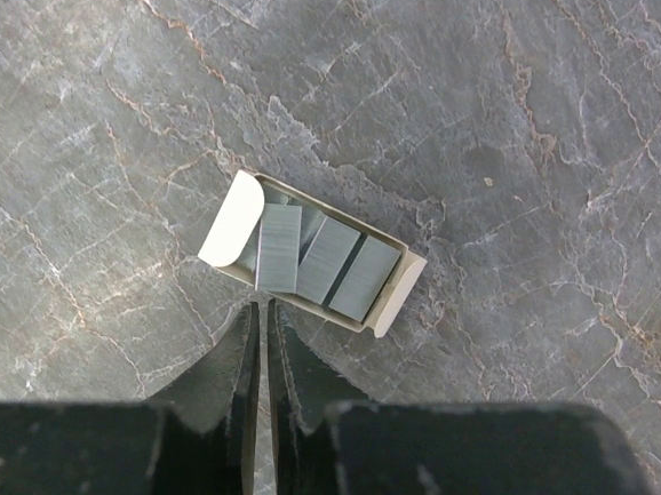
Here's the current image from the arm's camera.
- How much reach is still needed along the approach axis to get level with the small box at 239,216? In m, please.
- approx. 0.018 m
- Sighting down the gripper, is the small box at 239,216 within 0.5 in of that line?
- nope
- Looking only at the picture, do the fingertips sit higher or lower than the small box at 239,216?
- lower
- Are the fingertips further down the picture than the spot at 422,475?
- nope
